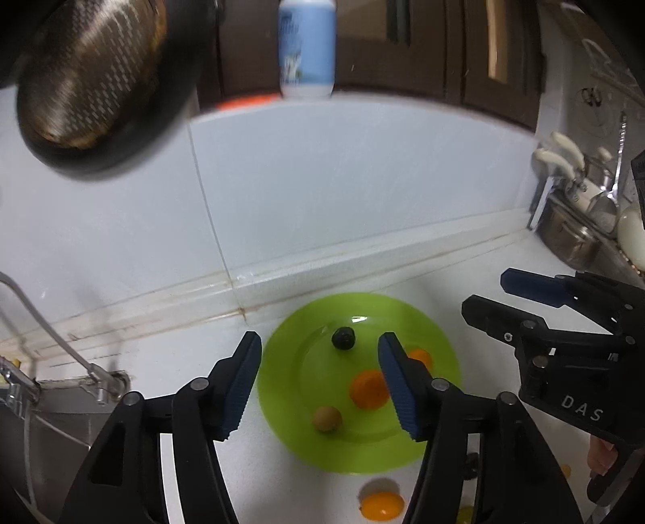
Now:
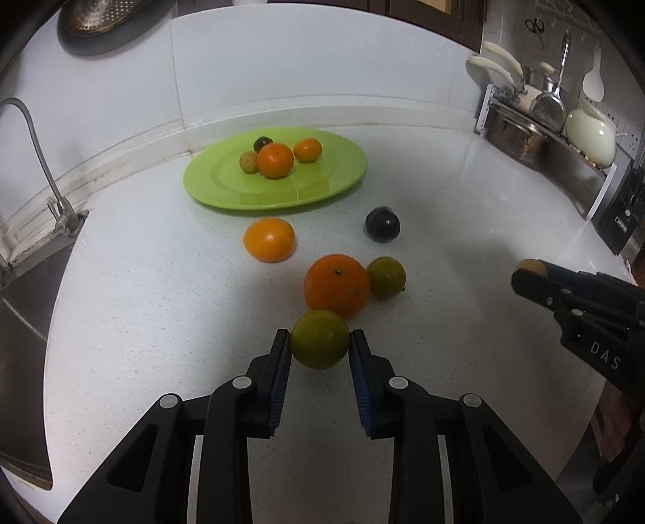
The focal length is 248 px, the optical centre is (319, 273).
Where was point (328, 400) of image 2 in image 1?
out of view
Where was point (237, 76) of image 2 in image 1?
[298, 218]
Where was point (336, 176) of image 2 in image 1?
hidden
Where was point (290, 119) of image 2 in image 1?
[360, 267]
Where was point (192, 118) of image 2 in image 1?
[241, 270]
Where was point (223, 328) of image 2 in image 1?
out of view
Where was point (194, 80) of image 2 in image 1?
[238, 223]
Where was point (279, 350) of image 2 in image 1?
on the gripper
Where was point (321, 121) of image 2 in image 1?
[392, 264]
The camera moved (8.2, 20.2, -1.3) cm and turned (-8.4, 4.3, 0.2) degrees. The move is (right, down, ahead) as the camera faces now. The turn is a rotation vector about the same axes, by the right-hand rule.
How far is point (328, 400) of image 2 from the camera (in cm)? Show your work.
In image 1: out of view, so can't triangulate
Depth ≈ 12.3 cm
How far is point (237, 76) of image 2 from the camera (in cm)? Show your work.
In image 1: (298, 218)
Lens distortion: too large to triangulate
Depth ≈ 28.0 cm
